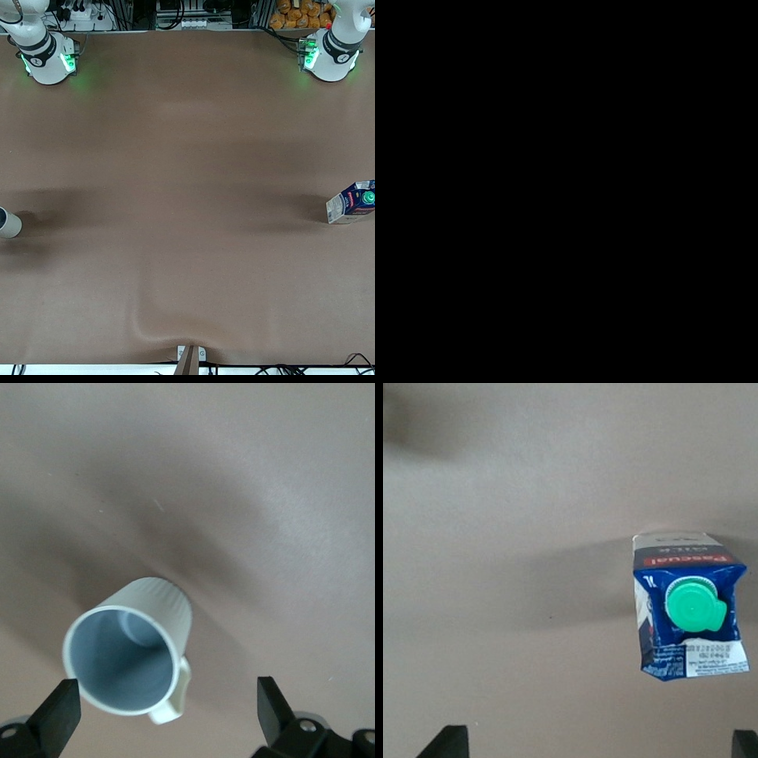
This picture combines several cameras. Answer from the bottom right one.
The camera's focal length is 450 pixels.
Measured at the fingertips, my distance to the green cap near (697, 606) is 12.8 centimeters.
